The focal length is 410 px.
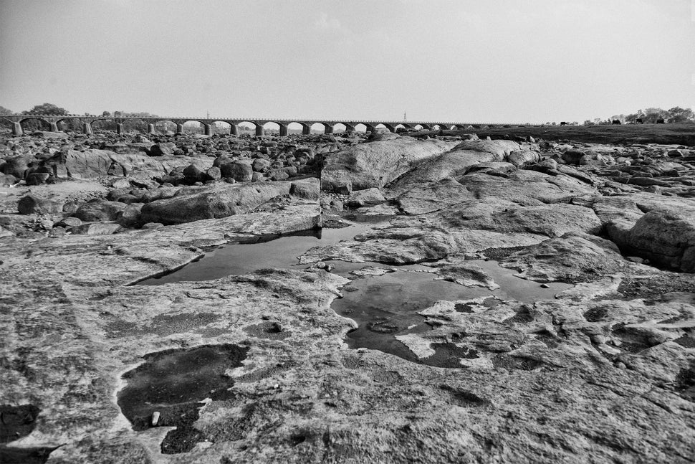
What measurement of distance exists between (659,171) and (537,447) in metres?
18.3

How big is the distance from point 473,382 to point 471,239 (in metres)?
5.24

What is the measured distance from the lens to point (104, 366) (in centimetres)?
395

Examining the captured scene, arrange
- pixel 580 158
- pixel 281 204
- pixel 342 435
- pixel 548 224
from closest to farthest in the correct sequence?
pixel 342 435 → pixel 548 224 → pixel 281 204 → pixel 580 158

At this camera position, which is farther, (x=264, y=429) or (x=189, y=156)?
(x=189, y=156)

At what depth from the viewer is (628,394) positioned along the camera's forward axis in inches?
135

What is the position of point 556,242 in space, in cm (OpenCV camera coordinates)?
(402, 19, 787)

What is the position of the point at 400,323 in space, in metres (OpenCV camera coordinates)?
(0.69, 1.19, 5.35)

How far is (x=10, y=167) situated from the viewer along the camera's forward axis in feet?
50.0

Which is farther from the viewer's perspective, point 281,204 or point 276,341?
point 281,204

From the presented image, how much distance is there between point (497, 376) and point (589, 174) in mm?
14953

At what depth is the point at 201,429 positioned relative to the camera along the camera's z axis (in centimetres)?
321

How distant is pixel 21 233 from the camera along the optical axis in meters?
8.82

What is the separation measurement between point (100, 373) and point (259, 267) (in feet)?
11.9

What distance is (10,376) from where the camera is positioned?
3.65 meters

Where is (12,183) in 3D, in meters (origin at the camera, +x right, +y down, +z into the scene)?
(-11.52, -1.65, 14.08)

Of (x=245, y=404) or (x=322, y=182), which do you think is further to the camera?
(x=322, y=182)

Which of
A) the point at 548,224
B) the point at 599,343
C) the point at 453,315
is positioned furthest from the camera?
the point at 548,224

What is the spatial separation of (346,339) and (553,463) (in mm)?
2556

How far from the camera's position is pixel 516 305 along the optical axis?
5.59 m

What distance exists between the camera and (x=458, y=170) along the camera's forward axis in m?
15.1

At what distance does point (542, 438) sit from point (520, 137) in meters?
34.2

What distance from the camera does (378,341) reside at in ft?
16.0
